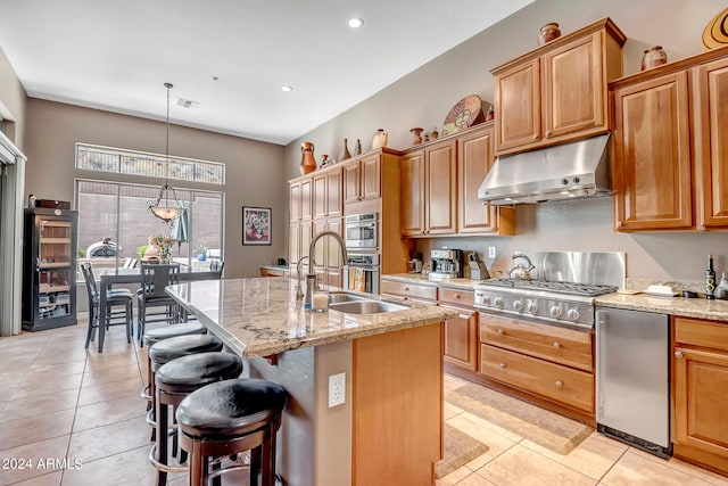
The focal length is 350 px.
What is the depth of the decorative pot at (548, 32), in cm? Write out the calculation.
Opposite edges: (548, 22), (548, 42)
True span ≈ 16.0 cm
Apparent span = 42 - 22 = 20 px
Distance = focal length · true span / apparent span = 350 · 16.0 / 20 = 280.0 cm
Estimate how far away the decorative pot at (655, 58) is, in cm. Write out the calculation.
Opposite edges: (642, 58), (667, 58)
True span ≈ 17.2 cm
Apparent span = 667 - 642 = 25 px
Distance = focal length · true span / apparent span = 350 · 17.2 / 25 = 240.8 cm
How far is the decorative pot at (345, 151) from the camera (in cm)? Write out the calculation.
Opposite edges: (347, 138), (342, 160)
True span ≈ 32.2 cm
Apparent span = √((347 - 342)² + (160 - 138)²) = 23 px
Distance = focal length · true span / apparent span = 350 · 32.2 / 23 = 490.0 cm
